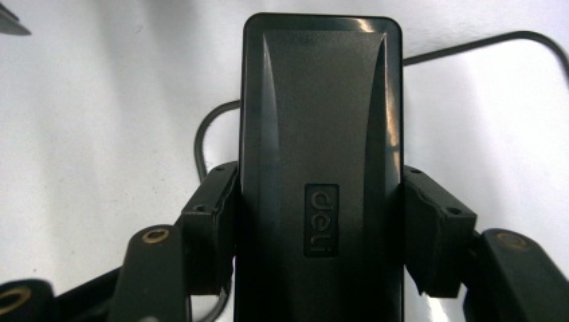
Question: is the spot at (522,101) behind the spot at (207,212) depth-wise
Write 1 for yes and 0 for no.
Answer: 1

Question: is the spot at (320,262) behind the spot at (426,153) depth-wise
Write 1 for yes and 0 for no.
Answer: 0

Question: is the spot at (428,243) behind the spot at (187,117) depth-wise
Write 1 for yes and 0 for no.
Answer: 0

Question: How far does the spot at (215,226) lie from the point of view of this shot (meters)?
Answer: 0.061

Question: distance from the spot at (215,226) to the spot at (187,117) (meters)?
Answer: 0.075

